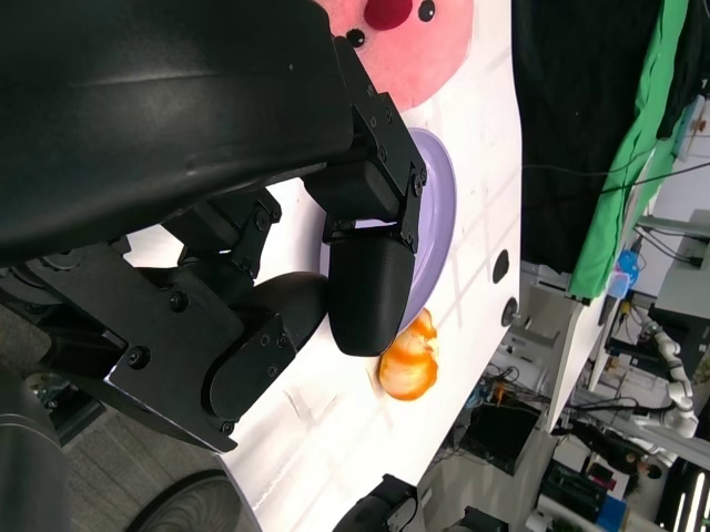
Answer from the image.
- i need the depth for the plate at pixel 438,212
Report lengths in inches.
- 18.1 in
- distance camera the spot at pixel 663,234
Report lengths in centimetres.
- 152.5 cm
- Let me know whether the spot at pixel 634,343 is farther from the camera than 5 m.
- No
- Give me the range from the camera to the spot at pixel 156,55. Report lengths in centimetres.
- 6.0 cm
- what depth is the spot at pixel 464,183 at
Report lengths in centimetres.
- 52.2 cm
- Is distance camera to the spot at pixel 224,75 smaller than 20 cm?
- Yes
